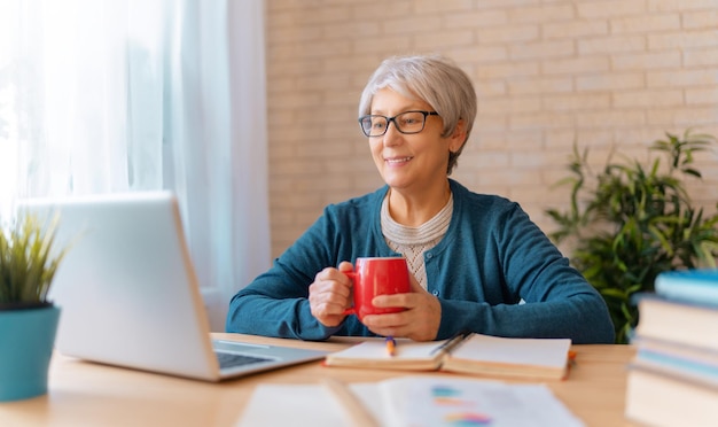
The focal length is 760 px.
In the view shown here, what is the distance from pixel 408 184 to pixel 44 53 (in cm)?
108

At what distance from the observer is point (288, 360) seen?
118cm

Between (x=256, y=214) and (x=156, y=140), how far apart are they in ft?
2.81

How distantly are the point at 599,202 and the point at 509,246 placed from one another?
1.66m

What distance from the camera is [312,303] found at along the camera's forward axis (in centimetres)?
141

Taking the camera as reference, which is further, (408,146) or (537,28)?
(537,28)

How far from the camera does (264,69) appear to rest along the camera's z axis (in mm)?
3559

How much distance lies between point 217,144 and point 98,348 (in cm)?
198

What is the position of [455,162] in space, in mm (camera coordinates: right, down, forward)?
(265, -140, 2070)

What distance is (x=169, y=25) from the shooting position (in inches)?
111

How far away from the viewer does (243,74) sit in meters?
3.36

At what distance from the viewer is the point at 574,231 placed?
3.34 metres

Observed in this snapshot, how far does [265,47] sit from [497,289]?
2.45 metres

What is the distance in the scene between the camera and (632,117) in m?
3.35

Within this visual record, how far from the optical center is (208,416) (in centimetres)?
88

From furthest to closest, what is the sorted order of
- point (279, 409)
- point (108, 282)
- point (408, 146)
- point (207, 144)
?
point (207, 144), point (408, 146), point (108, 282), point (279, 409)

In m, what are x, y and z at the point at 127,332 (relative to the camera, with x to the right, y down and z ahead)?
(-0.33, 0.17, 1.09)

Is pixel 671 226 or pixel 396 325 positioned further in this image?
pixel 671 226

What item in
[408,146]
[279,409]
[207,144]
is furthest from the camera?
[207,144]

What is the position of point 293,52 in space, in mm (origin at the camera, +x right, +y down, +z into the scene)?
(-333, -813, 3820)

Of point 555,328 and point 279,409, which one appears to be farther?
point 555,328

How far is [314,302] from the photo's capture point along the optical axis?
4.60 ft

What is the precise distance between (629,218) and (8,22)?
2417 millimetres
